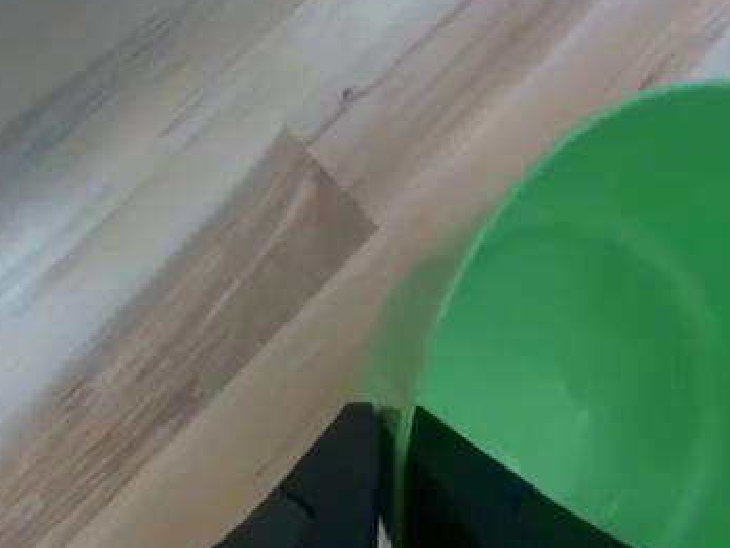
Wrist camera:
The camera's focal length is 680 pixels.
* **direct distance point [490, 283]–point [718, 400] (cm):** 6
* **camera depth of point [335, 132] (cm):** 21
* **Euclidean distance point [283, 488] to point [565, 118] (cm):** 20
* **point [490, 283] depth from viewpoint (cm):** 14
